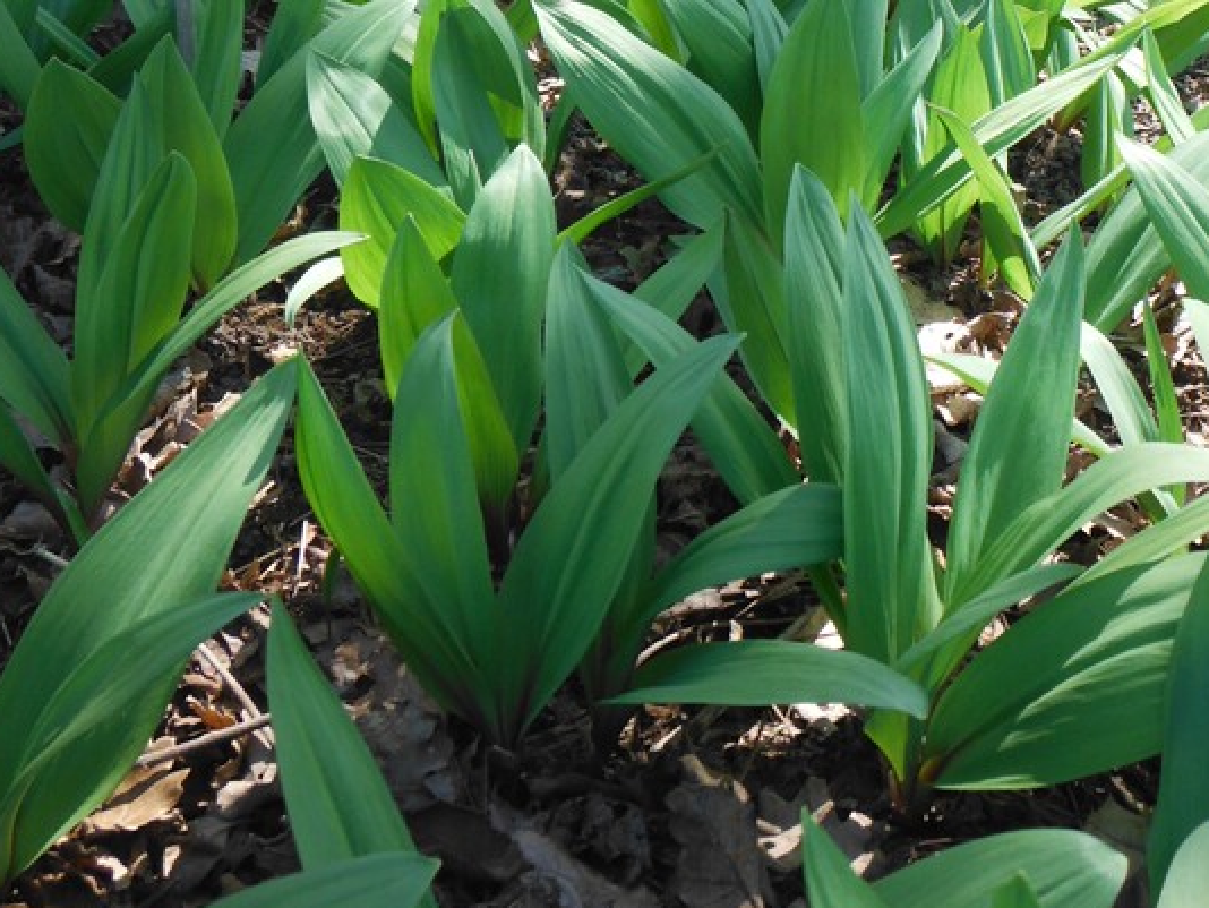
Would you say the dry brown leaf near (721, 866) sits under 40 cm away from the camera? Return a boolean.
False
